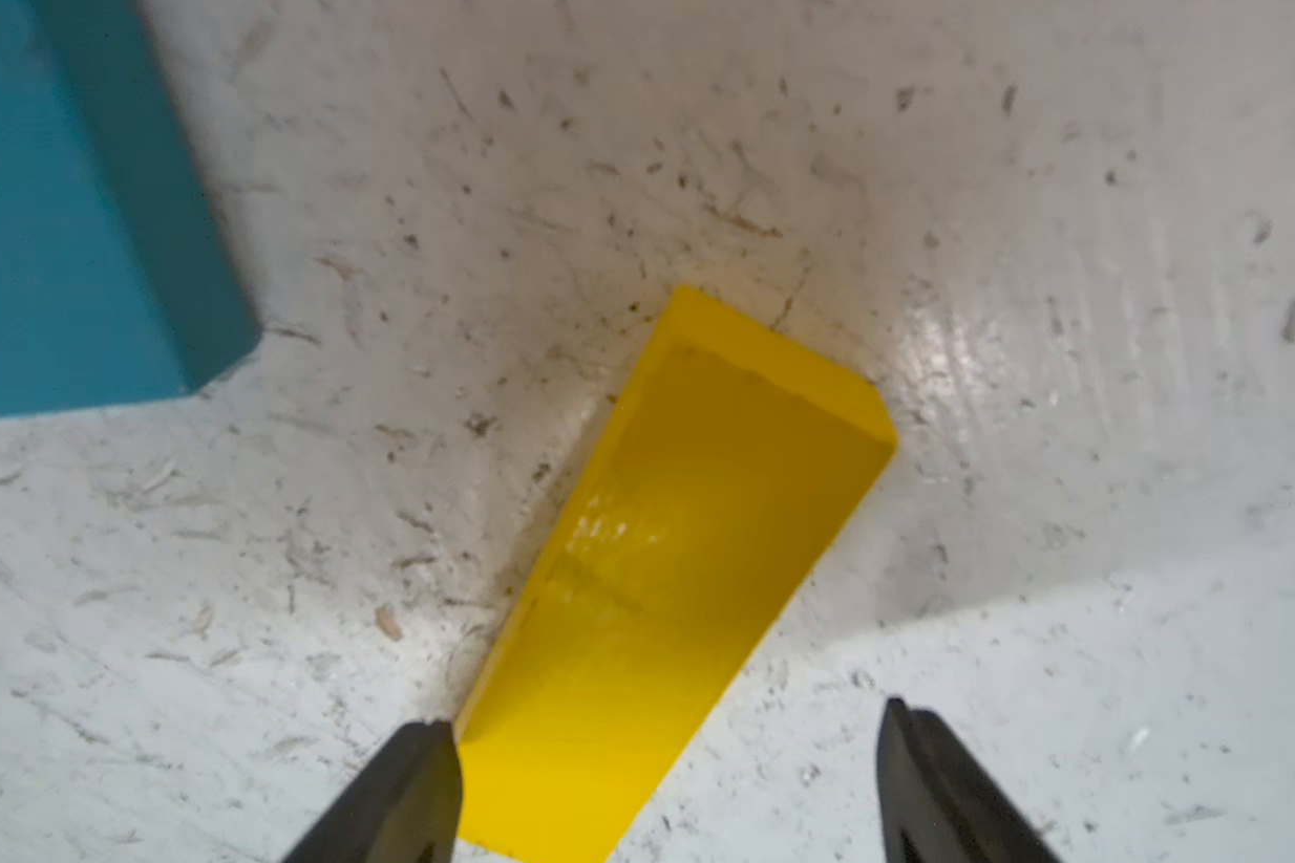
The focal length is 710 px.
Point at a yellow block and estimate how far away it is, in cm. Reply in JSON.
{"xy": [748, 439], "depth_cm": 8.4}
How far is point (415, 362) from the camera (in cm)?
9.5
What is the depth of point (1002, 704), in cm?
11.5
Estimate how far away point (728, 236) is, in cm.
8.8
